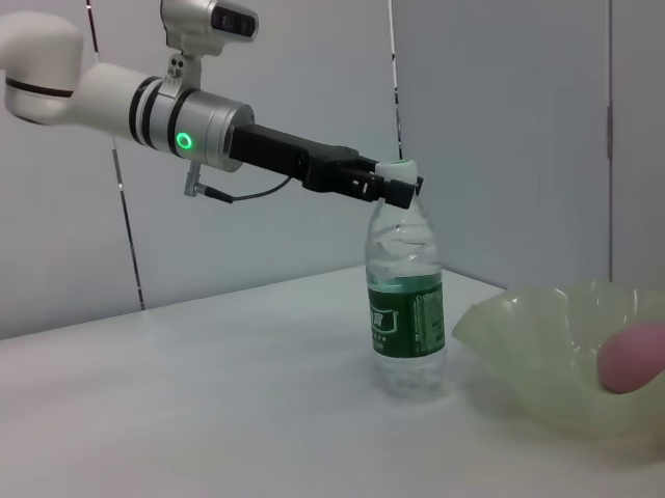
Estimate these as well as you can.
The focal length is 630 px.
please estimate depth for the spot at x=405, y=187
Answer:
46.9 cm
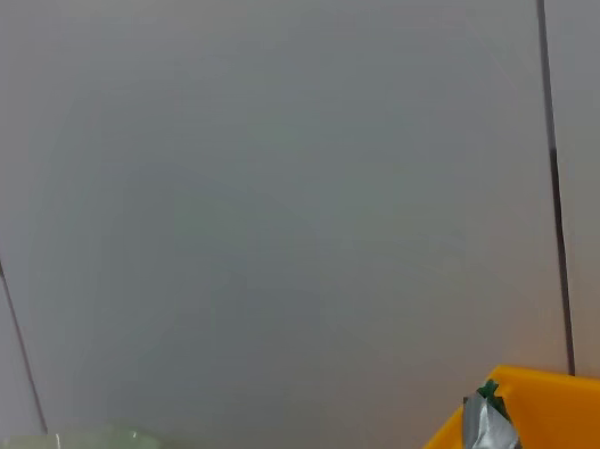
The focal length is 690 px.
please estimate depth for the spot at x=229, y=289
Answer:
41.2 cm
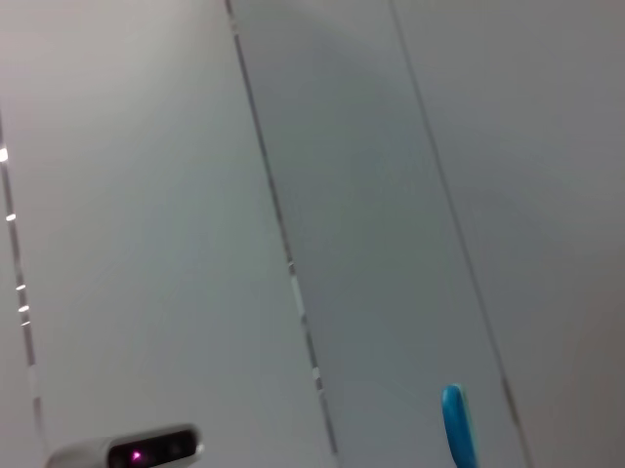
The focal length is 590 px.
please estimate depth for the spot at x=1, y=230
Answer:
79.8 cm
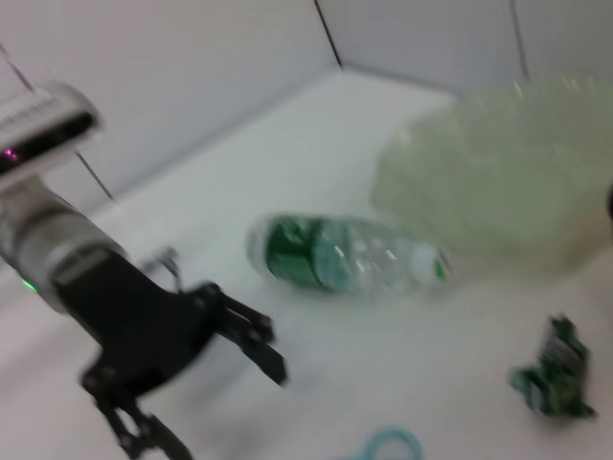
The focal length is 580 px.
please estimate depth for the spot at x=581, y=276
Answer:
40.2 cm
